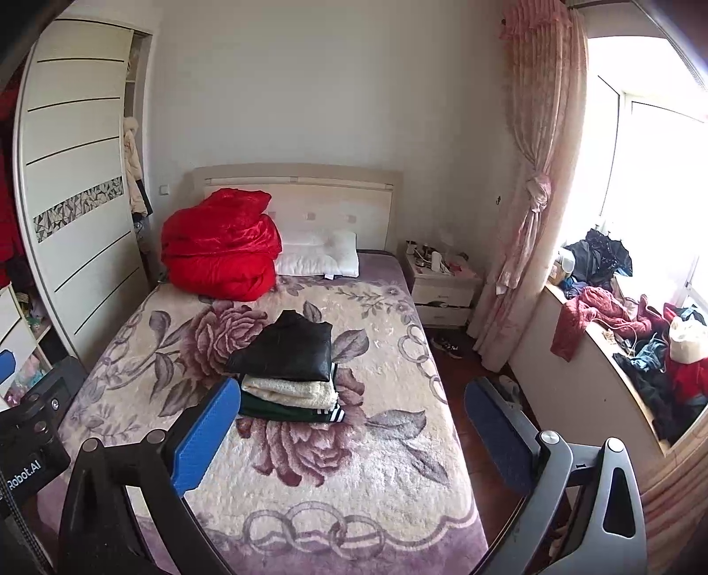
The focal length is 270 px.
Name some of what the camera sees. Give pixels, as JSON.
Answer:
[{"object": "pillow", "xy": [321, 257]}]

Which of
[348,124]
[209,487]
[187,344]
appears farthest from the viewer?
[348,124]

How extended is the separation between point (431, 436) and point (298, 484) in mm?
497

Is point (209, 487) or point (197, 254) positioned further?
point (197, 254)

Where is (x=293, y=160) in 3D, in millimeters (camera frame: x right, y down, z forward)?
(-475, -1021, 1849)

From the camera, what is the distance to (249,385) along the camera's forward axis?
2.734 ft

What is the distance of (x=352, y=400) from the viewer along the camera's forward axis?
0.970 m

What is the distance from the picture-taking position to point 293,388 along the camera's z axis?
33.23 inches

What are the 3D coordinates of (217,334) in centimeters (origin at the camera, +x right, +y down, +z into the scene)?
(-67.1, 20.1, 118.0)

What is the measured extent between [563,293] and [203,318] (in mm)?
2111

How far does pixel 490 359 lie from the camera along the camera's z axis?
1747mm

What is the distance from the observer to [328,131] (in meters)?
1.739

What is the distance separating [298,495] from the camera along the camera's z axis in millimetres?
636

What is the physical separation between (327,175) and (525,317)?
1.715 metres

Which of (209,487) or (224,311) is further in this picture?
(224,311)

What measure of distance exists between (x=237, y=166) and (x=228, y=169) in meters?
0.078

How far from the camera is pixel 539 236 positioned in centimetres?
129.9

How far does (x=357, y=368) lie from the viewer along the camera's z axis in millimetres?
1109
